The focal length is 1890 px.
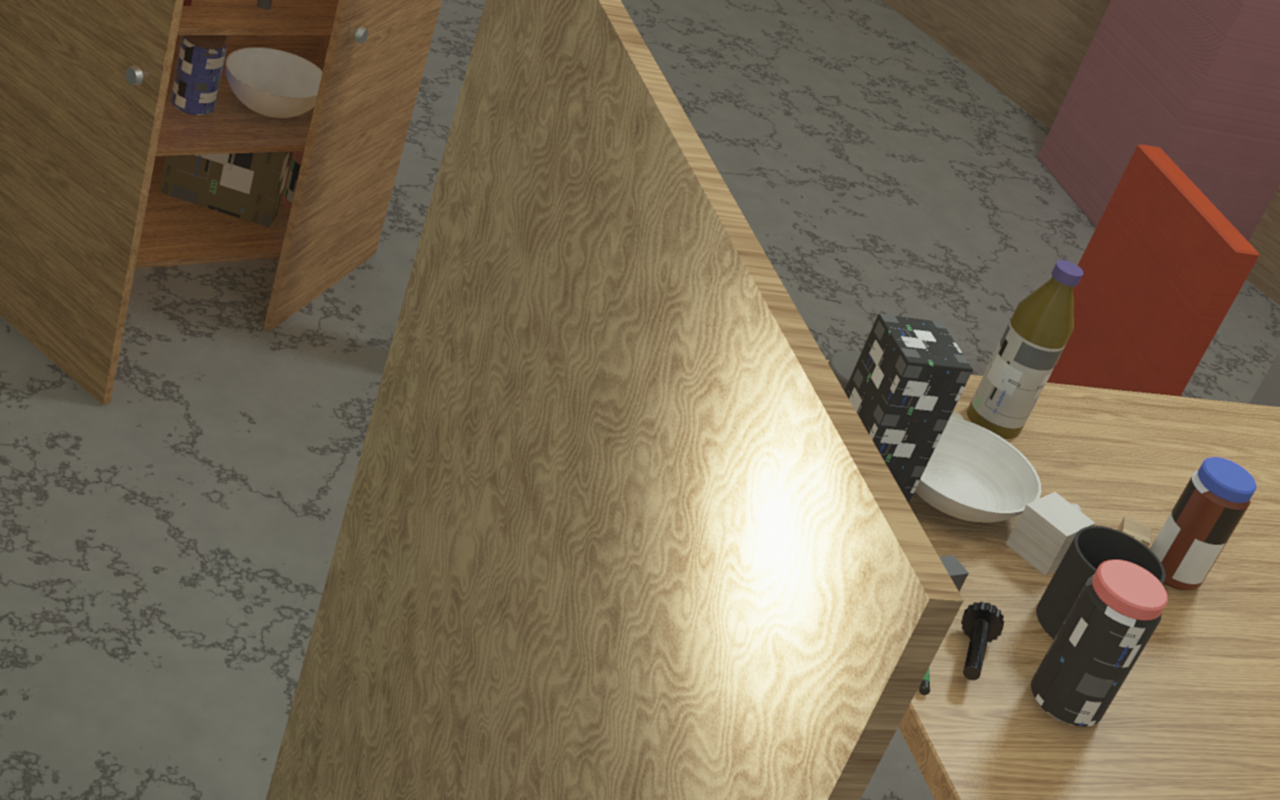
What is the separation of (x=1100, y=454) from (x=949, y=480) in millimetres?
243

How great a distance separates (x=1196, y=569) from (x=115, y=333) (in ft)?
5.456

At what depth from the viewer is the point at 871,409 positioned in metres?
1.762

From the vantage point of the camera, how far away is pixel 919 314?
3974mm

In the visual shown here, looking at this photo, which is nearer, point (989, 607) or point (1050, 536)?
point (989, 607)

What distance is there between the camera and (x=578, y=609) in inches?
54.27

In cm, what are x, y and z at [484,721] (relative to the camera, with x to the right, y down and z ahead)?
(-12.8, 26.5, 155.4)

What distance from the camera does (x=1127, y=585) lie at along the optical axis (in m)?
1.621

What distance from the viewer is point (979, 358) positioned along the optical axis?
389.4 centimetres

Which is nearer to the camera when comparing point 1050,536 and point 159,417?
point 1050,536

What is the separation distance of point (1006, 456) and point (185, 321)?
1662mm

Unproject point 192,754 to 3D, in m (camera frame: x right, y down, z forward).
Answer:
(-0.568, 0.450, 2.391)

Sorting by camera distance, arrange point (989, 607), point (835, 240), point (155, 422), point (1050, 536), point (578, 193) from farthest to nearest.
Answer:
1. point (835, 240)
2. point (155, 422)
3. point (1050, 536)
4. point (989, 607)
5. point (578, 193)

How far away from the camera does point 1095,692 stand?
1650mm

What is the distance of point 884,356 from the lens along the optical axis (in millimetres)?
1749

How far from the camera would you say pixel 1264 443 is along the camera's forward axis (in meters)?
2.233

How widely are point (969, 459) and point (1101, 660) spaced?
383 mm
